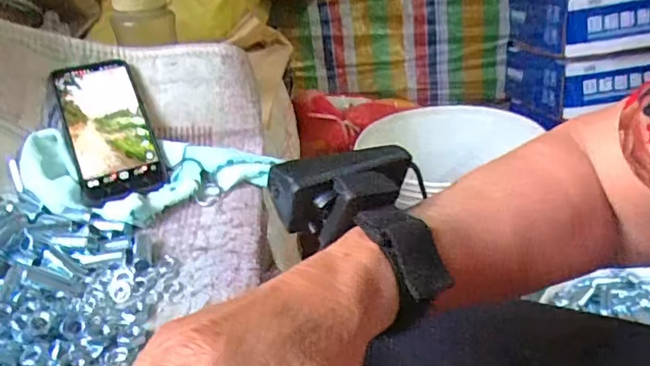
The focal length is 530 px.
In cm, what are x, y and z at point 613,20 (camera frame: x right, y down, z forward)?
(50.8, -28.6, 93.4)

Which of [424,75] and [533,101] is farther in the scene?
[424,75]

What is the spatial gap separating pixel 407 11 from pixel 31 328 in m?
1.148

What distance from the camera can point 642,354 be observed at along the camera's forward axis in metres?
0.367

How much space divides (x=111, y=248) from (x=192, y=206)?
0.255ft

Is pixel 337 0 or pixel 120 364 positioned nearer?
pixel 120 364

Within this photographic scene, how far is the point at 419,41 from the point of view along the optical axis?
1327 millimetres

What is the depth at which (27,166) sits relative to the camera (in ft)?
1.571

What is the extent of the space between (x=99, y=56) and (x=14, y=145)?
0.122 meters

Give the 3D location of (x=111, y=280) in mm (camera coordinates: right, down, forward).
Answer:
(-154, 71, 383)

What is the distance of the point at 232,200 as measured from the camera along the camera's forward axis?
46.3cm

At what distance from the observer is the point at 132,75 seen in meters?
0.548

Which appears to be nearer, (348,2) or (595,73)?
(595,73)

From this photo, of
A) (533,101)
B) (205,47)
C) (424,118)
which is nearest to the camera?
(205,47)

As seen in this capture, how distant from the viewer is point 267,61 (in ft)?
3.018

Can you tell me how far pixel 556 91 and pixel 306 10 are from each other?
596mm

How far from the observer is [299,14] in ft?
4.228

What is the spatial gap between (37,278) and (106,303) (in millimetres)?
51

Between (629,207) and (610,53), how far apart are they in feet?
2.794

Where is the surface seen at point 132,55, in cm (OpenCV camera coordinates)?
(-20.3, -13.4, 55.7)

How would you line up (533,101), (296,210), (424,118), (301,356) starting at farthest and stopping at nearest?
(533,101), (424,118), (296,210), (301,356)

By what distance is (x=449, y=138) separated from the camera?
952mm

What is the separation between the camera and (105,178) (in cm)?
47.9
